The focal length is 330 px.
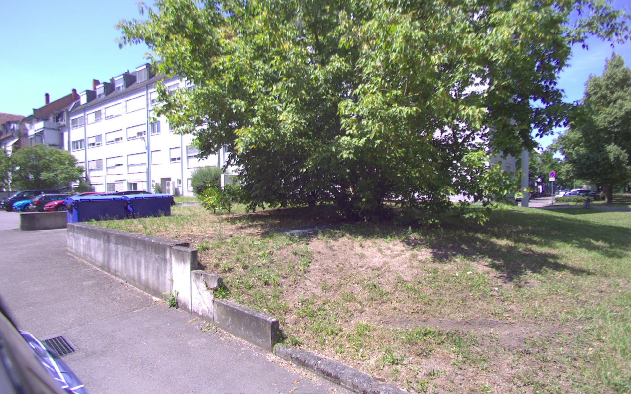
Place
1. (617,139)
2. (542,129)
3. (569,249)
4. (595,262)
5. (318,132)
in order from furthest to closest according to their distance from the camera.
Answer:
(617,139) → (318,132) → (542,129) → (569,249) → (595,262)

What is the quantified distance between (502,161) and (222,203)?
19.6 ft

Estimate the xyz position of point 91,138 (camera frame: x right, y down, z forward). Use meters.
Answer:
(-28.99, -7.41, 43.38)

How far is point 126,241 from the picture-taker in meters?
5.38

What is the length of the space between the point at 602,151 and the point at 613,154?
791 millimetres

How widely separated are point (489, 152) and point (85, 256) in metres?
8.19

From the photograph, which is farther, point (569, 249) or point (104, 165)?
point (104, 165)

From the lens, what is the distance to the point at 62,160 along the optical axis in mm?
41633

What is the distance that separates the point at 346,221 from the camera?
733 cm

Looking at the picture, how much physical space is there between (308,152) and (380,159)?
1.33 m

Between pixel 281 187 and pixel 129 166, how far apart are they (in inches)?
1482

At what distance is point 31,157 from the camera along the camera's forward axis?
4106 cm

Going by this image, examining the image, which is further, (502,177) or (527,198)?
(502,177)

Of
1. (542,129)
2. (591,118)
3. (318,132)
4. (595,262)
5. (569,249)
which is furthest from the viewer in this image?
(318,132)

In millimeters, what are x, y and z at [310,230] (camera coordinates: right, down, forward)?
(4, 592, 5698)

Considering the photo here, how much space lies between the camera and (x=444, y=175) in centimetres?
616

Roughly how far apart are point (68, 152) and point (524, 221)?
56832mm

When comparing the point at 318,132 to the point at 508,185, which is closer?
the point at 508,185

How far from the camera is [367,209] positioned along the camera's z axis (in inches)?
276

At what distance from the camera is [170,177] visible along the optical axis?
33.1 metres

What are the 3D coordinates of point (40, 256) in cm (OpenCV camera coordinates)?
(-634, 139, 769)

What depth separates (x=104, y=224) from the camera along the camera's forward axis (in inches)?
297

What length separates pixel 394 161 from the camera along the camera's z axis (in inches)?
220
